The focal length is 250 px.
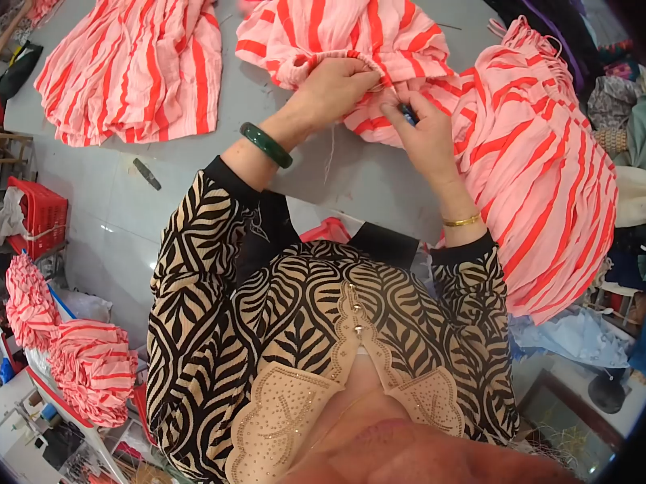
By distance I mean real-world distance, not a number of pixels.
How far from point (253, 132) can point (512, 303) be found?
0.492 metres

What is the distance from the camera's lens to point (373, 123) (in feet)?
0.933

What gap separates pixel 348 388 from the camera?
17.2 centimetres

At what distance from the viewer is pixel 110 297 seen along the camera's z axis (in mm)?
1098

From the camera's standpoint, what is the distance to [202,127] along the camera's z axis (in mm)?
295

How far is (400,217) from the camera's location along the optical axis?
1.151ft

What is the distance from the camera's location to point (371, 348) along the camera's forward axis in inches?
8.09

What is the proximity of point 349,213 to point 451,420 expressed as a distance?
0.924 feet

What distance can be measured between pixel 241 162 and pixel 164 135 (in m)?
0.196

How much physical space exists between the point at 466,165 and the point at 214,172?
342 millimetres

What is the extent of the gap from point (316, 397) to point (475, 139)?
0.386 m

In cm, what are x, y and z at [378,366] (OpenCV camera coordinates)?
(4.8, 10.5, 18.7)

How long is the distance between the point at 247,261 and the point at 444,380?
1.366ft

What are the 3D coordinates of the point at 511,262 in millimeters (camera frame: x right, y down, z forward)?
(316, 37, 325)

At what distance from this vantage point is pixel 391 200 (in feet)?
1.135

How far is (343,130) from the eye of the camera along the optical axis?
31.6 cm

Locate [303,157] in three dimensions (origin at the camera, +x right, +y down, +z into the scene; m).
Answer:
(-0.026, -0.117, 0.328)

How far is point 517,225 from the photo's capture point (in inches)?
11.67
